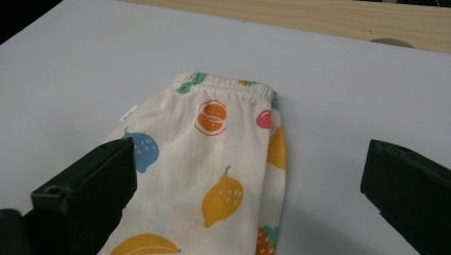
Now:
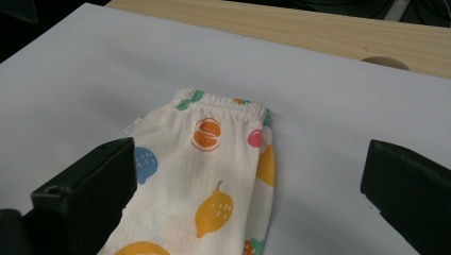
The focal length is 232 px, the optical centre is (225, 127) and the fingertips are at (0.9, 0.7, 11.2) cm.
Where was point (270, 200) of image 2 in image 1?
[283, 184]
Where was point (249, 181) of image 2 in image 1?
[260, 164]
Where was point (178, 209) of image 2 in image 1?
[182, 198]
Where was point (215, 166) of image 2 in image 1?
[221, 150]
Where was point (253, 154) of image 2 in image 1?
[263, 136]
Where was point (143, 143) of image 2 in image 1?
[142, 129]
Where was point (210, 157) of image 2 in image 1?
[215, 142]
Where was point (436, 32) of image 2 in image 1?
[440, 12]
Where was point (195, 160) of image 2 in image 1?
[199, 146]
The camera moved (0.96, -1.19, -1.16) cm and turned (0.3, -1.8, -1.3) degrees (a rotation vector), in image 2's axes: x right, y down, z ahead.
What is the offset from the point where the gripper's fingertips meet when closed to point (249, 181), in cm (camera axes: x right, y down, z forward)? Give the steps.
In image 1: (260, 164)
Lens distortion: small
Corrected for the turn = (260, 164) rotated by (-0.3, 1.8, 1.3) degrees = (267, 166)
Shift in x = 267 - 249 = 18 px
Pixels from centre = 267 - 225 = 42 px
Depth = (focal length * move right - pixels from centre * move ahead) / shift = (232 * 0.96 - 42 * (-1.16)) / 18 = (222.72 - (-48.72)) / 18 = 271.44 / 18 = 15.1 cm
Right of the camera = (x - centre x) * depth / focal length = (249 - 225) * 15.1 / 232 = 1.6 cm
Down from the camera = (y - centre y) * depth / focal length = (181 - 127) * 15.1 / 232 = 3.5 cm
From the fingertips = (right, down, depth) - fingertips = (1.6, 3.5, 15.1) - (0.9, 0.7, 11.2) = (0.7, 2.8, 3.9) cm
Would closing now pinch that exact spot? no
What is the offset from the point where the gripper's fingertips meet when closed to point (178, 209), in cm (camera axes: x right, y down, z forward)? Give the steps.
In image 1: (182, 198)
Lens distortion: small
Corrected for the turn = (182, 198) rotated by (-0.3, 1.8, 1.3) degrees = (188, 198)
Shift in y = 198 - 209 = -11 px
Pixels from centre = 198 - 127 = 71 px
Depth = (focal length * move down - pixels from centre * move ahead) / shift = (232 * (-1.19) - 71 * (-1.16)) / (-11) = (-276.08 - (-82.36)) / (-11) = -193.72 / (-11) = 17.6 cm
Right of the camera = (x - centre x) * depth / focal length = (178 - 225) * 17.6 / 232 = -3.6 cm
Down from the camera = (y - centre y) * depth / focal length = (209 - 127) * 17.6 / 232 = 6.2 cm
From the fingertips = (right, down, depth) - fingertips = (-3.6, 6.2, 17.6) - (0.9, 0.7, 11.2) = (-4.5, 5.5, 6.4) cm
Would closing now pinch that exact spot? no
